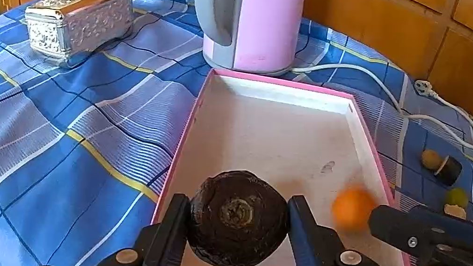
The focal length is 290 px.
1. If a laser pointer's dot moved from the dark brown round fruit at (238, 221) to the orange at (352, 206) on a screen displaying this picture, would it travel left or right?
Right
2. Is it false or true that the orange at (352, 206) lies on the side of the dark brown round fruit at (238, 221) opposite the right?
False
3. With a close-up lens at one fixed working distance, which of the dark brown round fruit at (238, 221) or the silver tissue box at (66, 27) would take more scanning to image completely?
The silver tissue box
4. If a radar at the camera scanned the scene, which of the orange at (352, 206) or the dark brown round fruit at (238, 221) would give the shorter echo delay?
The dark brown round fruit
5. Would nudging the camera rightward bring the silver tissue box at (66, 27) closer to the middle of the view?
No
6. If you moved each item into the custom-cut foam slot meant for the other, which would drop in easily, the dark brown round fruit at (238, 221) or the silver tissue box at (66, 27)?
The dark brown round fruit
